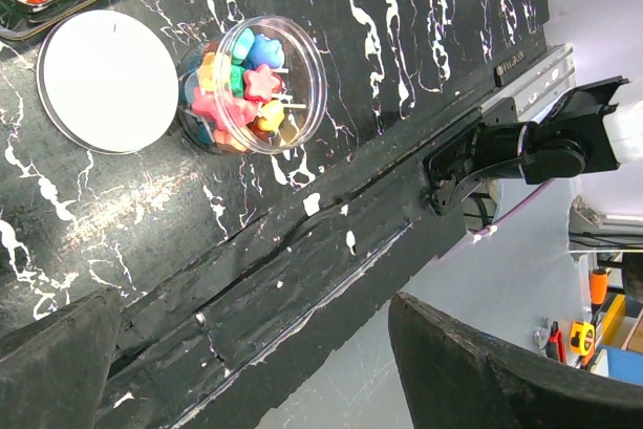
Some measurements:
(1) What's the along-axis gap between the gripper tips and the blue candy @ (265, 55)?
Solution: about 197 mm
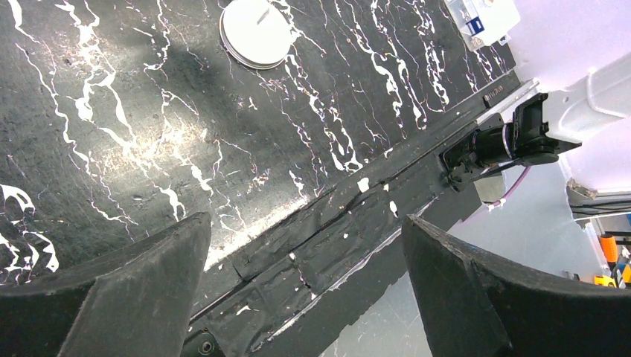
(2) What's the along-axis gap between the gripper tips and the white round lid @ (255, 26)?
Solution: about 290 mm
